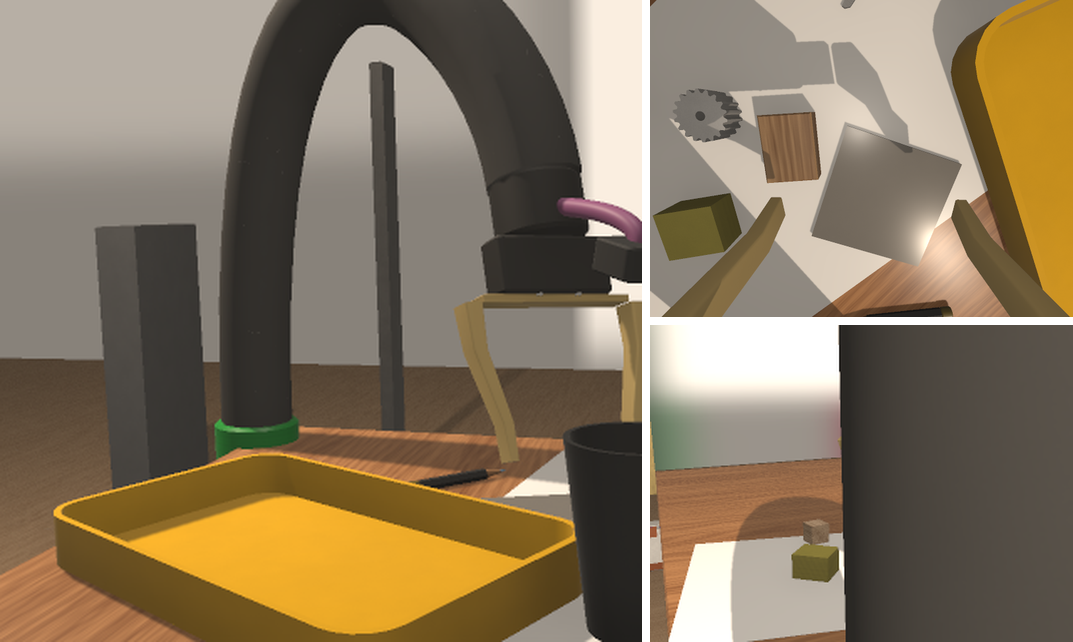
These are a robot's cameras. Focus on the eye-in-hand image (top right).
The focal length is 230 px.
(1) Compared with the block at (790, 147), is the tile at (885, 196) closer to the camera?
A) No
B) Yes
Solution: A
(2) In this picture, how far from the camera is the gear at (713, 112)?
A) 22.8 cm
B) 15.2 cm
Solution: B
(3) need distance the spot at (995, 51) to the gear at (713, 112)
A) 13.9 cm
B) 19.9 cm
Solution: B
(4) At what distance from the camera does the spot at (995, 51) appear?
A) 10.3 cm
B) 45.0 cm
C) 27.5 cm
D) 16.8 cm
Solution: D
